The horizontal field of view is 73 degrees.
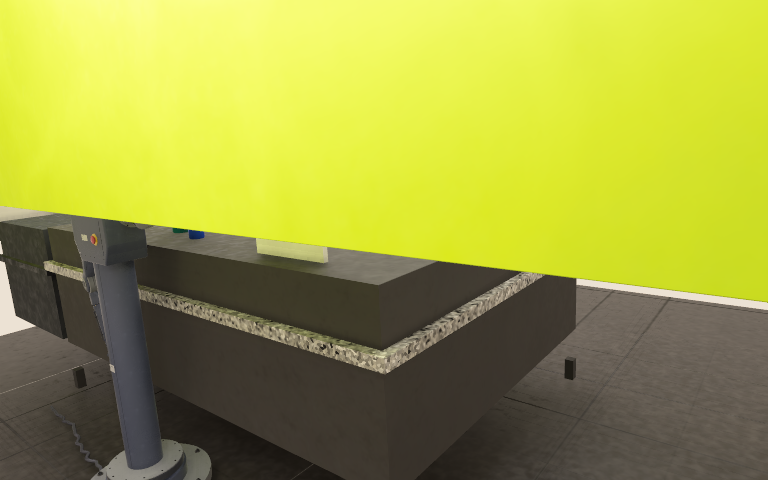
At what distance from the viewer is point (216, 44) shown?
996mm

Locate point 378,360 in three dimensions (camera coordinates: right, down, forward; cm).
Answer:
(-1.6, 35.2, 151.7)

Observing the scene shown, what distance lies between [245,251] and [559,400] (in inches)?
76.50

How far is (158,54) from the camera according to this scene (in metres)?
1.125

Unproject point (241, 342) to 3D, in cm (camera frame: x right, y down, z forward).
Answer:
(-55.3, 39.8, 201.8)

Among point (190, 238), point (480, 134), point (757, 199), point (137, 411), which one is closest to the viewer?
point (757, 199)

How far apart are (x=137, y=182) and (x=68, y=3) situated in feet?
1.671

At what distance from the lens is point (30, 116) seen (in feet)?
5.368

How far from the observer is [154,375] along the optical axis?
254.9 cm

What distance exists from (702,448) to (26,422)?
358.4cm

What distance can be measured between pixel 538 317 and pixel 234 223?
1841 mm

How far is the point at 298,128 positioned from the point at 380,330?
805 mm

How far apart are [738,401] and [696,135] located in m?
2.933

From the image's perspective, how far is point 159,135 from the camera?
46.63 inches

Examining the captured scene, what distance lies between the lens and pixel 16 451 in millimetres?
2701

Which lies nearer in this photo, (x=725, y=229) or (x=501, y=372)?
(x=725, y=229)

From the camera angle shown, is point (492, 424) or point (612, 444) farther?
point (492, 424)

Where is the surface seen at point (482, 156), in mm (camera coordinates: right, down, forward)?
(131, -111, 693)

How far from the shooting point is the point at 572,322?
115.34 inches

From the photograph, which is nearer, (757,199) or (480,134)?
(757,199)

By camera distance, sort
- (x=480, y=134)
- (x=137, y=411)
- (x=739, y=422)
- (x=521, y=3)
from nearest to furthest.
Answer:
1. (x=521, y=3)
2. (x=480, y=134)
3. (x=137, y=411)
4. (x=739, y=422)

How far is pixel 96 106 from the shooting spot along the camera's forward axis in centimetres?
134.8

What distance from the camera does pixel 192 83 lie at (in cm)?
106.8
